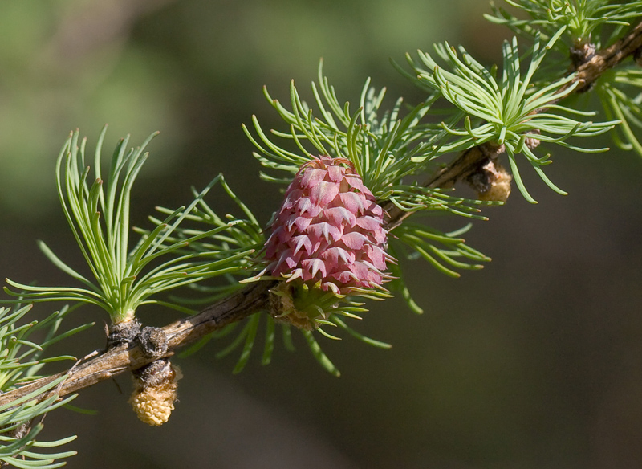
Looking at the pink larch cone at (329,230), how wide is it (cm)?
1.2 centimetres
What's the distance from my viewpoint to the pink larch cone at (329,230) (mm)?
95 millimetres
